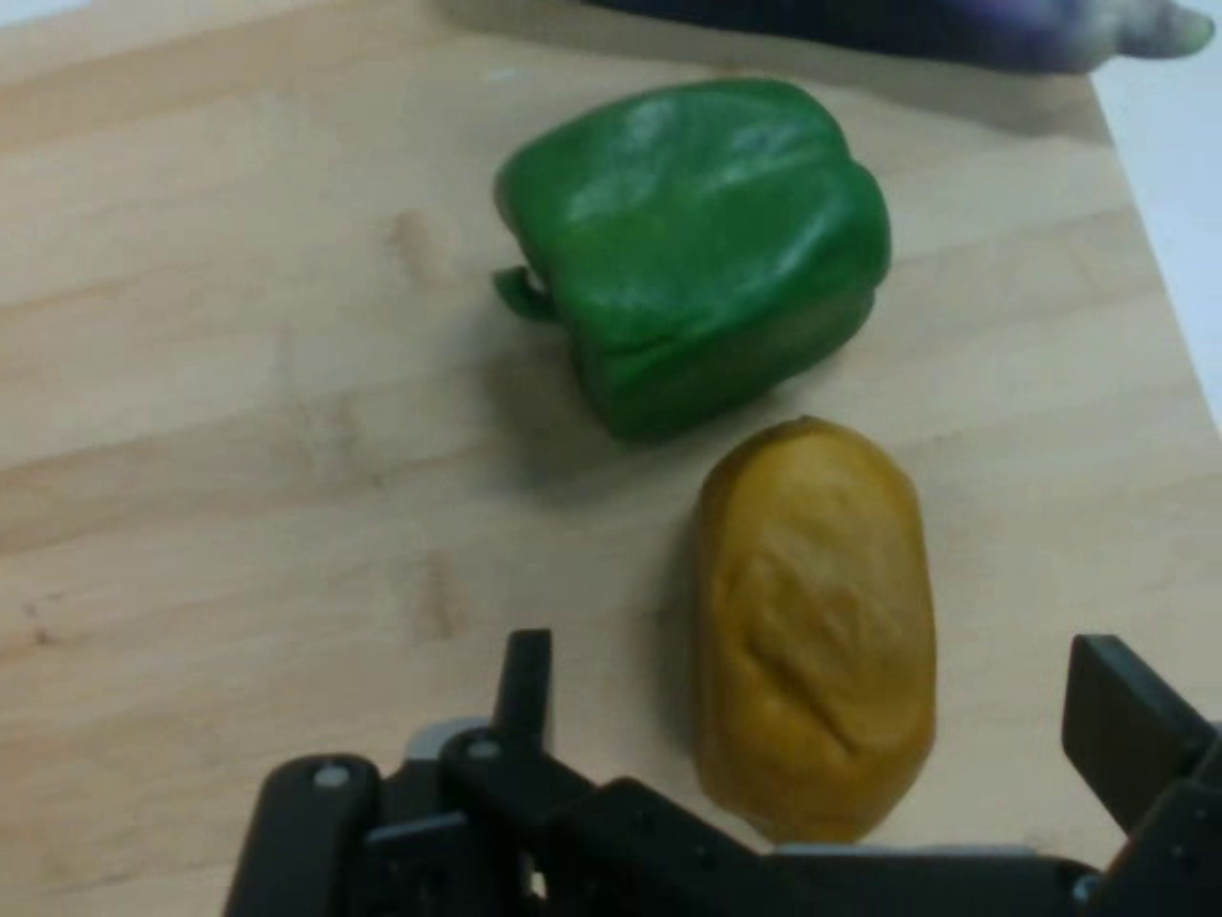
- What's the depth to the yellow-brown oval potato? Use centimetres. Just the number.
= 23.1
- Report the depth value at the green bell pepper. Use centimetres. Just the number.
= 24.9
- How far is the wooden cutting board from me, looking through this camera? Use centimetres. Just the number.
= 31.8
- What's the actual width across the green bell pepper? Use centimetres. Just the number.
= 7.5
